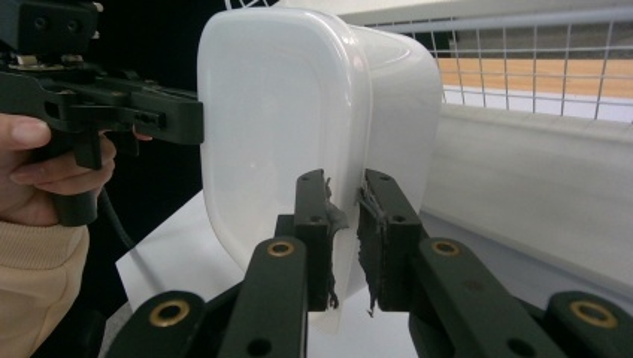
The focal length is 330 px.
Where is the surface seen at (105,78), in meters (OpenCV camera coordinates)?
(-0.138, -0.066, 0.211)

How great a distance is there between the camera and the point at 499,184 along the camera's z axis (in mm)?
294

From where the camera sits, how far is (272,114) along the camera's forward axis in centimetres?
14.2

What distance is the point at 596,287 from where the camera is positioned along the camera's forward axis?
0.731 ft

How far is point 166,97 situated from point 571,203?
0.303m

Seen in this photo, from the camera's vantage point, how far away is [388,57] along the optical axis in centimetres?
12.2

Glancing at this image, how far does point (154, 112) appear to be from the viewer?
0.189 m

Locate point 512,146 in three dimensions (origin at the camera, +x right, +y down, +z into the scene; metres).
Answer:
(0.193, -0.031, 0.316)

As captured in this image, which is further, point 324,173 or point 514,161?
point 514,161

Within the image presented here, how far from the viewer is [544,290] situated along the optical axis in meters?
0.234

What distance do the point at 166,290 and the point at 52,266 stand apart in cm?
16.8

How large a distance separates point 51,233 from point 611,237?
40.6 centimetres

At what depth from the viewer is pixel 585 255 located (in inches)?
8.82

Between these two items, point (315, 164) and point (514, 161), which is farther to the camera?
point (514, 161)

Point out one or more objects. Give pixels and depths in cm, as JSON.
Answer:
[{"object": "container", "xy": [284, 127], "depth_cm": 13.5}]

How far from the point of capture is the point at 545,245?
0.240m

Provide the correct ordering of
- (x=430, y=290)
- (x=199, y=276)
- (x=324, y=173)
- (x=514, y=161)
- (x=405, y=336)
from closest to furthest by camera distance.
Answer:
1. (x=430, y=290)
2. (x=324, y=173)
3. (x=405, y=336)
4. (x=514, y=161)
5. (x=199, y=276)

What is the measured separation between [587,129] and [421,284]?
12.85 inches
